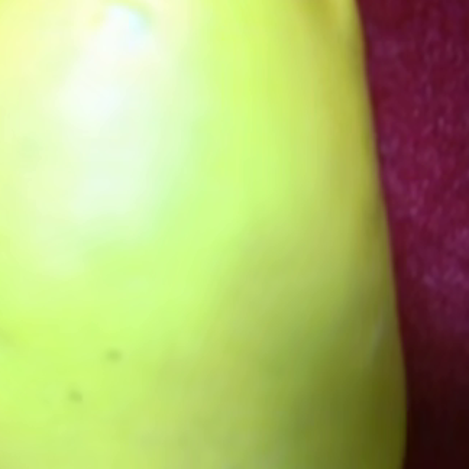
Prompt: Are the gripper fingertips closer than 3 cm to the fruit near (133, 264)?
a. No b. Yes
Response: a. No

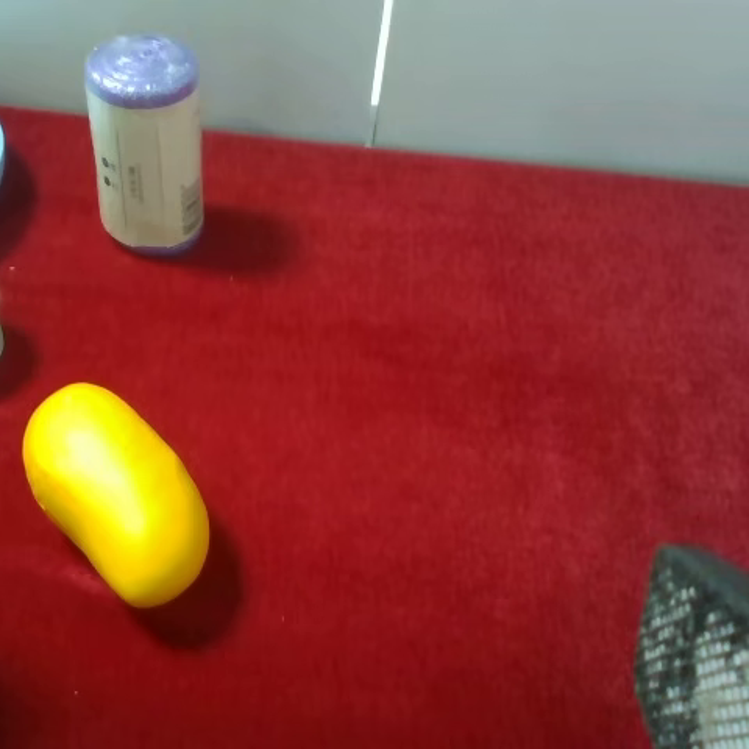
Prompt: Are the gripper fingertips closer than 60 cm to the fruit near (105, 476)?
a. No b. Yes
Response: b. Yes

